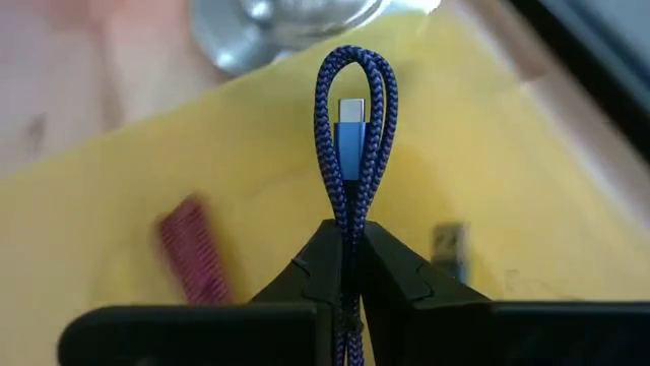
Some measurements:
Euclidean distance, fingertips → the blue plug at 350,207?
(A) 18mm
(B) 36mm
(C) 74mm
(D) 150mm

(A)

